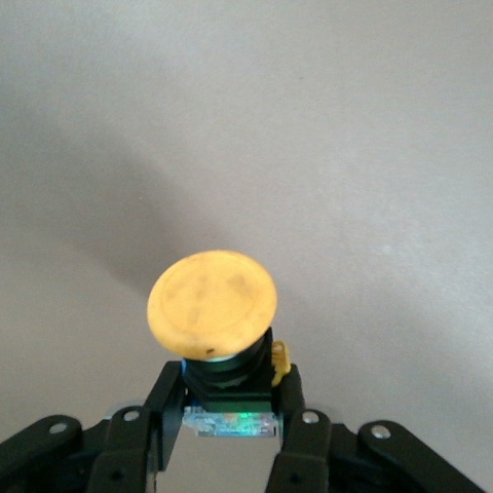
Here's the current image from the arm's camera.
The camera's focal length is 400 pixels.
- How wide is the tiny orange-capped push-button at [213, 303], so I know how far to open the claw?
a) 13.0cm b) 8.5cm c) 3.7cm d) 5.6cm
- c) 3.7cm
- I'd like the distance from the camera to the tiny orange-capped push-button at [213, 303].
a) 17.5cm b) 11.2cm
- b) 11.2cm
